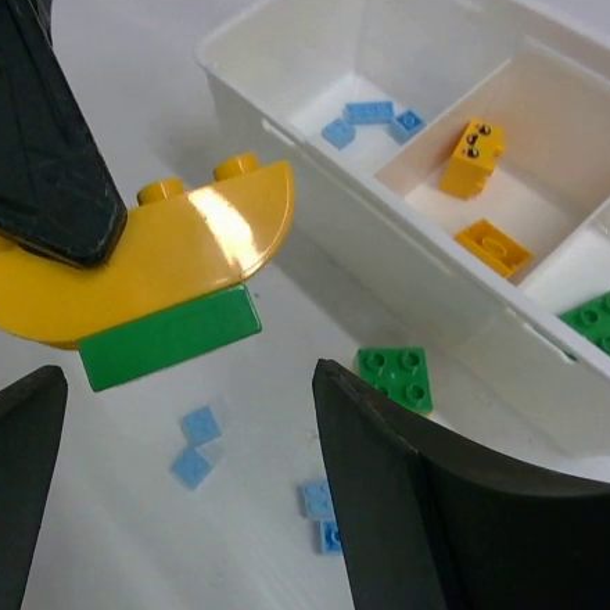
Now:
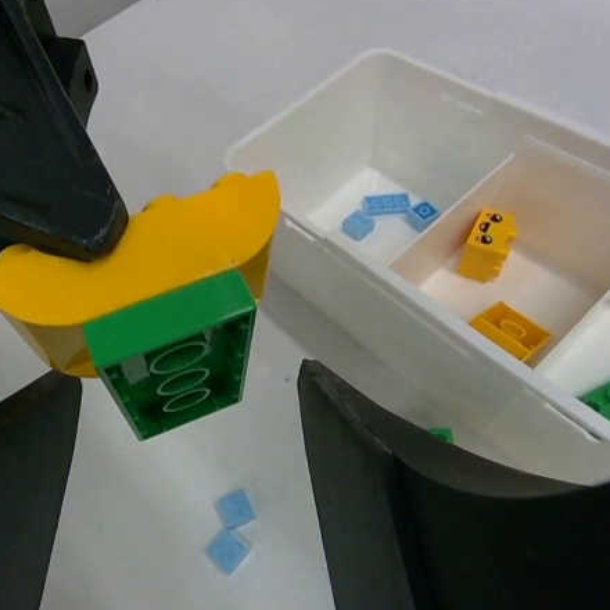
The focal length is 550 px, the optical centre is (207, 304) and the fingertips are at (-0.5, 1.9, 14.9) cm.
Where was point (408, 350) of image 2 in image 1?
[386, 266]
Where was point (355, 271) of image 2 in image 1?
[336, 180]
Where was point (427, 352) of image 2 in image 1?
[407, 269]
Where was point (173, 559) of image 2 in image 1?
[137, 476]
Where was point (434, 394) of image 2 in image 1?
[409, 312]
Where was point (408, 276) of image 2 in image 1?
[392, 188]
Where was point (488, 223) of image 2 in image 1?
[476, 136]
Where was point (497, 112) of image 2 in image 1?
[496, 10]
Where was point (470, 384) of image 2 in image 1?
[449, 303]
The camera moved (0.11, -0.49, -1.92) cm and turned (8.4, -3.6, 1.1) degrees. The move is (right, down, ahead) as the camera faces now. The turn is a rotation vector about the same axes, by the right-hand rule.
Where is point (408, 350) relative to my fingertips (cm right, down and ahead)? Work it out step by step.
In image 1: (386, 266)
Lens distortion: small
Corrected for the turn = (386, 266) rotated by (-8.4, 3.6, -1.1) degrees = (425, 343)
Parallax in x = 425 - 408 = 17 px
Pixels from centre = 425 - 207 = 218 px
Depth = (focal length · move right - pixels from centre · move ahead) / parallax = (550 · 0.11 - 218 · (-1.92)) / 17 = (60.5 - (-418.56)) / 17 = 479.06 / 17 = 28.2 cm
Right of the camera = (x - centre x) · depth / focal length = (408 - 207) · 28.2 / 550 = 10.3 cm
Down from the camera = (y - centre y) · depth / focal length = (350 - 304) · 28.2 / 550 = 2.4 cm
From the fingertips = (right, down, depth) - fingertips = (10.3, 2.4, 28.2) - (-0.5, 1.9, 14.9) = (10.8, 0.5, 13.3) cm
Would closing now pinch that exact spot? no
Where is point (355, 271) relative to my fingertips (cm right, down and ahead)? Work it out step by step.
In image 1: (336, 180)
Lens distortion: small
Corrected for the turn = (336, 180) rotated by (-8.4, 3.6, -1.1) degrees = (368, 259)
Parallax in x = 368 - 355 = 13 px
Pixels from centre = 368 - 207 = 161 px
Depth = (focal length · move right - pixels from centre · move ahead) / parallax = (550 · 0.11 - 161 · (-1.92)) / 13 = (60.5 - (-309.12)) / 13 = 369.62 / 13 = 28.4 cm
Right of the camera = (x - centre x) · depth / focal length = (355 - 207) · 28.4 / 550 = 7.6 cm
Down from the camera = (y - centre y) · depth / focal length = (271 - 304) · 28.4 / 550 = -1.7 cm
From the fingertips = (right, down, depth) - fingertips = (7.6, -1.7, 28.4) - (-0.5, 1.9, 14.9) = (8.1, -3.6, 13.5) cm
Would closing now pinch that exact spot? no
